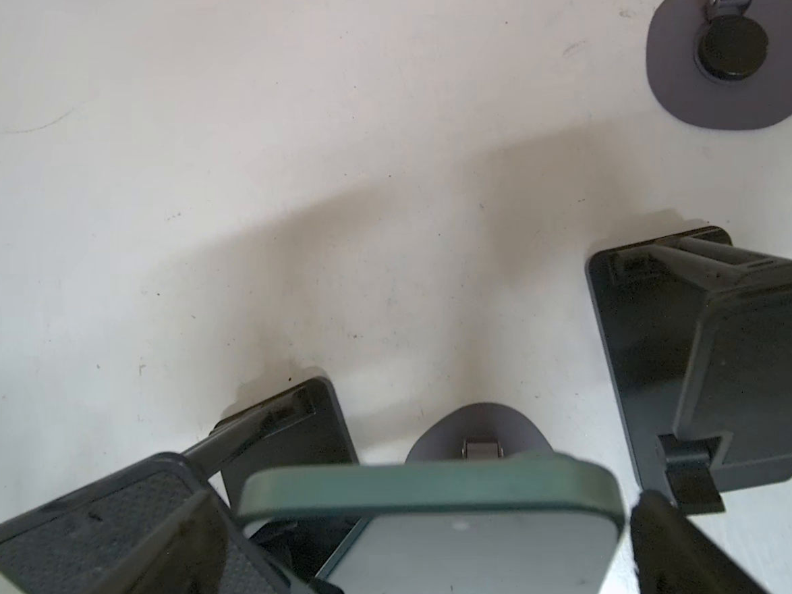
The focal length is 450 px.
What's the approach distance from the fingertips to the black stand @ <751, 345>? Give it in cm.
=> Measured along the approach axis, the fingertips are short of the black stand @ <751, 345> by 4 centimetres.
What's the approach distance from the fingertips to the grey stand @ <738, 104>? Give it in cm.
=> Measured along the approach axis, the fingertips are short of the grey stand @ <738, 104> by 18 centimetres.
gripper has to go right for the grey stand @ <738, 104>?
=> Yes.
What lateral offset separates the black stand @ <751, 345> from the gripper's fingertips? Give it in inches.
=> Seen from the wrist camera, the black stand @ <751, 345> is offset from the fingertips by 3 inches to the right.
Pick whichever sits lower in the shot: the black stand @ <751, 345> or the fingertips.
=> The fingertips are lower in the shot.
